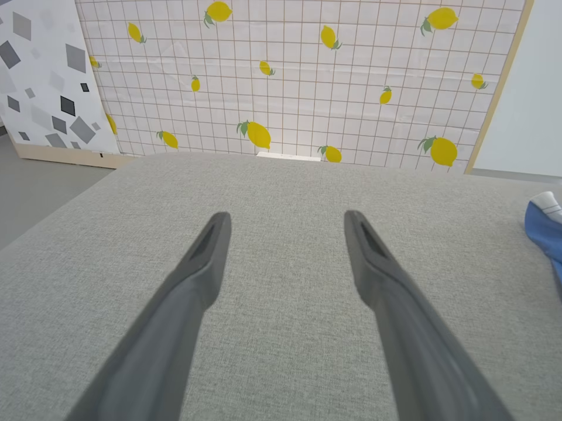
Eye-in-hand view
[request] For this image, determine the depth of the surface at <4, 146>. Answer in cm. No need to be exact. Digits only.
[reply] 138
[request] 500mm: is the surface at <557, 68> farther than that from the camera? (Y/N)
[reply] Y
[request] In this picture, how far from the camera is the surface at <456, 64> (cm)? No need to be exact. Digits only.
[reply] 75
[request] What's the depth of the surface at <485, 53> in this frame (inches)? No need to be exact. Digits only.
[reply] 28
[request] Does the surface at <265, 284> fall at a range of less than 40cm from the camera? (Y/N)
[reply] Y
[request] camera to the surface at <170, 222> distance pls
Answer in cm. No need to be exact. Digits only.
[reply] 32
